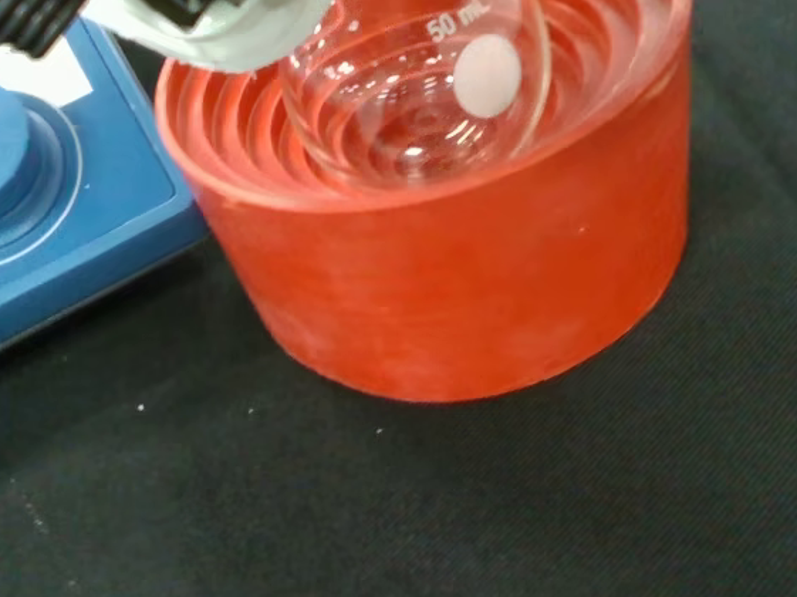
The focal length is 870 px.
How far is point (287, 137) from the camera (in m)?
0.171
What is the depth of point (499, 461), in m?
0.148
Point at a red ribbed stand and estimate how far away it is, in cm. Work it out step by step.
Location: (465, 287)
Edge pixels: (234, 264), (688, 104)
Size in the image = sqrt((688 - 234)^2 + (264 - 104)^2) = 481 px
Real size: about 8.2 cm
Depth = focal length * real size / size in the image = 870 * 8.2 / 481 = 14.8 cm
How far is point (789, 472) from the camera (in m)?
0.135
